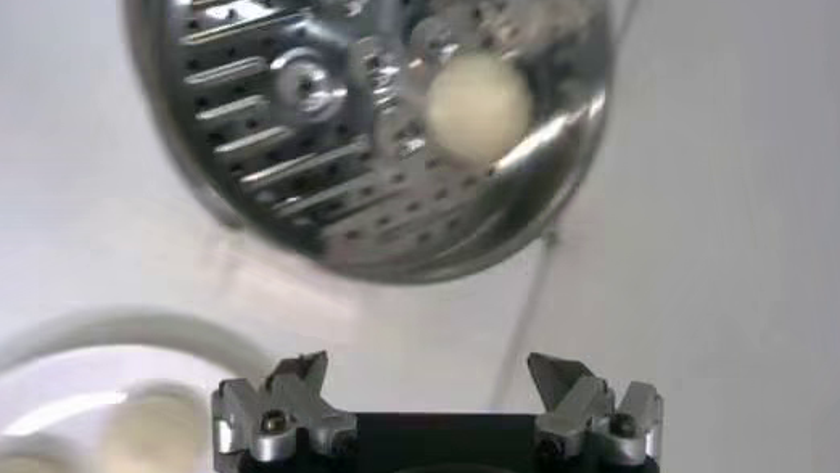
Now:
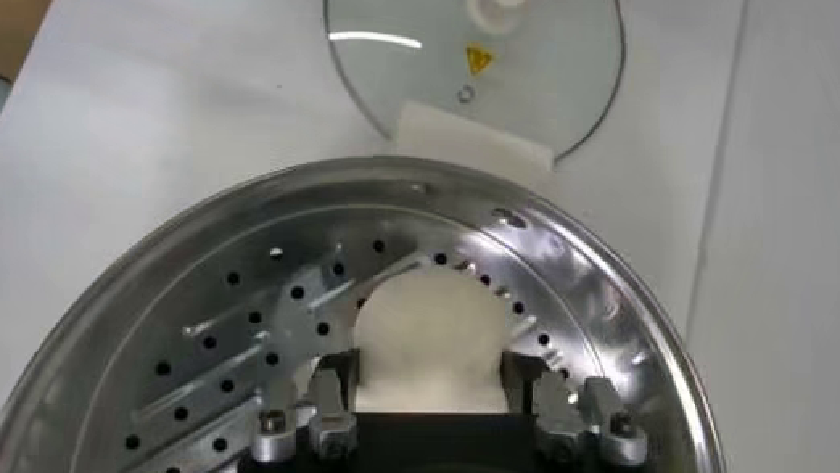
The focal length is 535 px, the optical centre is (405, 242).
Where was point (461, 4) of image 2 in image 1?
out of view
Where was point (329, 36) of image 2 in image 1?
out of view
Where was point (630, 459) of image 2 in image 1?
on the gripper
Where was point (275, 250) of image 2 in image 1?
out of view
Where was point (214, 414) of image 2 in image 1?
out of view
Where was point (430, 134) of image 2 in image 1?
out of view
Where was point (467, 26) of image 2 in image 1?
out of view
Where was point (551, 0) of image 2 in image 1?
out of view
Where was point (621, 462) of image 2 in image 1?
on the gripper
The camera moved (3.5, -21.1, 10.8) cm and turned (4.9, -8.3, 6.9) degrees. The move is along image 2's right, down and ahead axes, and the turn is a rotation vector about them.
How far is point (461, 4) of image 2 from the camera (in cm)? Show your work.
In image 1: out of view, so can't triangulate
Depth ~ 48.8 cm
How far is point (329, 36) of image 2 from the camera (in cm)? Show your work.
In image 1: out of view, so can't triangulate
Depth ~ 45.9 cm
